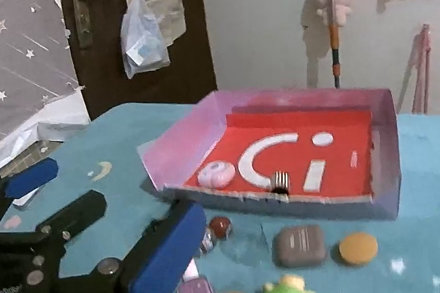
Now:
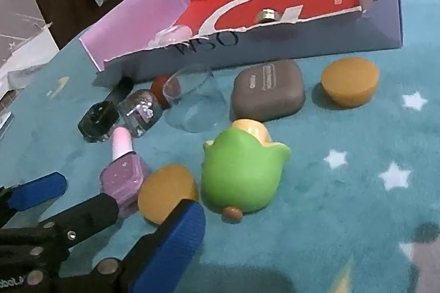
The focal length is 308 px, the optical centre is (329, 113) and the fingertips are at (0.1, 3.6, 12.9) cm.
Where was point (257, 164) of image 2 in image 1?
out of view
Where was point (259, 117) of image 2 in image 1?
[296, 268]
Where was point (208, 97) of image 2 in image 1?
[252, 236]
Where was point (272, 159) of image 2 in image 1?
out of view
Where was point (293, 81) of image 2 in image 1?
[320, 245]
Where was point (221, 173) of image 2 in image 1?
out of view
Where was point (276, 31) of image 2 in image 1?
[309, 204]
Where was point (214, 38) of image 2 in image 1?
[263, 199]
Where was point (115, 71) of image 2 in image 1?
[170, 192]
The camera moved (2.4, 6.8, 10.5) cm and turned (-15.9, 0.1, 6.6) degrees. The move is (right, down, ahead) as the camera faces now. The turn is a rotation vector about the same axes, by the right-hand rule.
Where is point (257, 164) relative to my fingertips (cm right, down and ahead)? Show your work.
Same point in image 1: out of view, so can't triangulate
Depth ~ 14.0 cm
Right of the camera ~ -3.4 cm
Down from the camera ~ 2.4 cm
Offset = (right, down, depth) - fingertips = (-3.4, 2.4, 14.0) - (0.1, 3.6, 12.9) = (-3.5, -1.2, 1.1) cm
Between the fingers? maybe
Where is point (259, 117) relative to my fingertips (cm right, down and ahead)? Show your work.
Same point in image 1: (296, 268)
Lens distortion: too large to triangulate
Depth ~ 19.5 cm
Right of the camera = (x - centre x) * depth / focal length = (259 - 329) * 19.5 / 308 = -4.4 cm
Down from the camera = (y - centre y) * depth / focal length = (117 - 113) * 19.5 / 308 = 0.3 cm
Offset = (right, down, depth) - fingertips = (-4.4, 0.3, 19.5) - (0.1, 3.6, 12.9) = (-4.5, -3.3, 6.6) cm
Between the fingers? no
